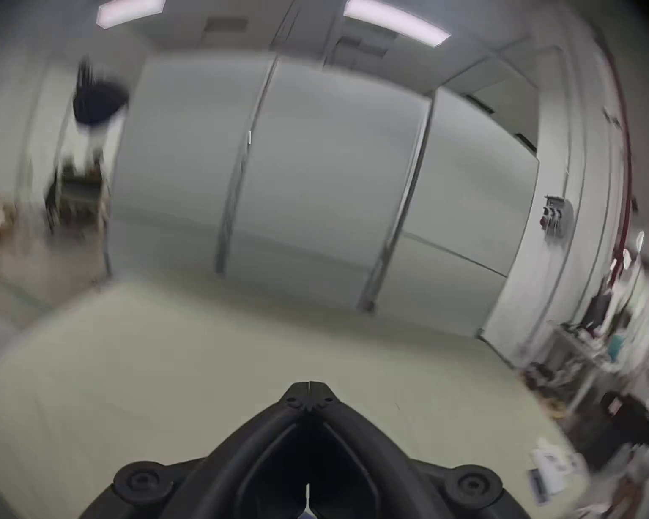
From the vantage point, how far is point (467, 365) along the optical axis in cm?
93.8

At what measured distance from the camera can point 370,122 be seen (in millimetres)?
1304

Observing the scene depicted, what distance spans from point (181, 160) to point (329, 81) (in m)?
1.01

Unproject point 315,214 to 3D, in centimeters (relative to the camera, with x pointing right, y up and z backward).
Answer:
(-5.4, 26.8, -142.3)

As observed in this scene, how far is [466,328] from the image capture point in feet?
6.05

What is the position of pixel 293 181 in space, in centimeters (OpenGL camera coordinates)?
(-17.5, 45.8, -135.3)

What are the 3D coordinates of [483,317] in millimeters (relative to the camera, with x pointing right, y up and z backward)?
(1466, -490, -1852)

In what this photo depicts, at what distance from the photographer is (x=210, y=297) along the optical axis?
77.7cm

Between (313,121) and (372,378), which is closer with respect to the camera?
(372,378)

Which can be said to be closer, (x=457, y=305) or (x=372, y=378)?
(x=372, y=378)

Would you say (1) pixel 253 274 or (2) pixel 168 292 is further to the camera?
(1) pixel 253 274

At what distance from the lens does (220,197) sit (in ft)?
4.32

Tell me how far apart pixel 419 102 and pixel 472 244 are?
1.08m

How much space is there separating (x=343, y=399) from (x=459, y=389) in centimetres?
52.7

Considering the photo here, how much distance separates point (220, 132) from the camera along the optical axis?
47.68 inches

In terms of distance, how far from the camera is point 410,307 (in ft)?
5.55

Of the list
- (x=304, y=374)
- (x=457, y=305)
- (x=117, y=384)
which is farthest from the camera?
(x=457, y=305)

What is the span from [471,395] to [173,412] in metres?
0.97

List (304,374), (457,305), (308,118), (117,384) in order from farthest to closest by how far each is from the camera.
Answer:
(457,305) → (308,118) → (304,374) → (117,384)

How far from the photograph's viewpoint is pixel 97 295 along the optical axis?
0.51 metres

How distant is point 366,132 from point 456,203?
0.77 meters

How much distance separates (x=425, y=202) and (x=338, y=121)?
2.437ft

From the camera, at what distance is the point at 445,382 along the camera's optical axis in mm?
754
